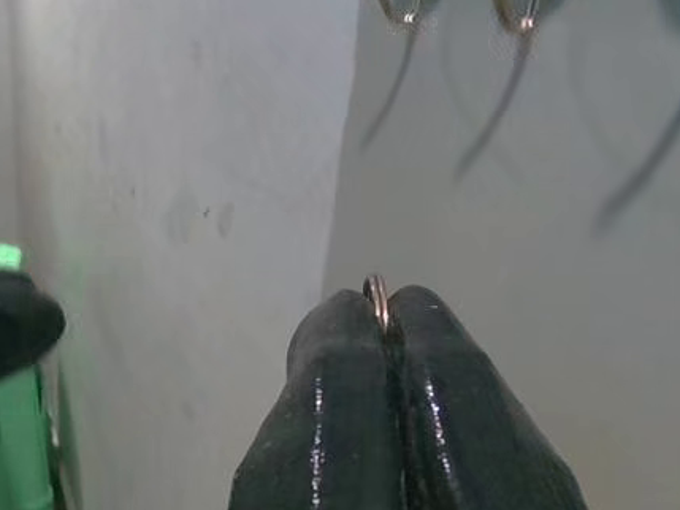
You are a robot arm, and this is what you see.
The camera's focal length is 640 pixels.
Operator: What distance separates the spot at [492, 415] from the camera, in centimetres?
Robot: 6.6cm
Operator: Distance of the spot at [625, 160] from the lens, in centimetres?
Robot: 17.7cm
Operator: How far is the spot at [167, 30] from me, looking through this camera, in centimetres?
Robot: 54.2cm
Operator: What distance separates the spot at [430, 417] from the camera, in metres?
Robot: 0.067m
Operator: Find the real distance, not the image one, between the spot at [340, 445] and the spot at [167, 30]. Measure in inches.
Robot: 21.3in
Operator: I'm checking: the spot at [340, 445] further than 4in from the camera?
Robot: no
